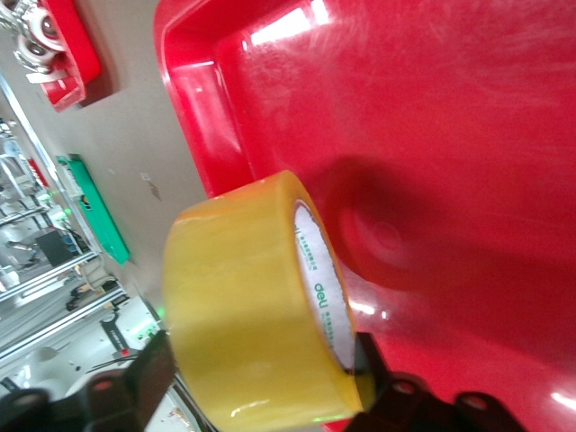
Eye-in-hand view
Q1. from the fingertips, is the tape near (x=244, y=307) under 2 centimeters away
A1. no

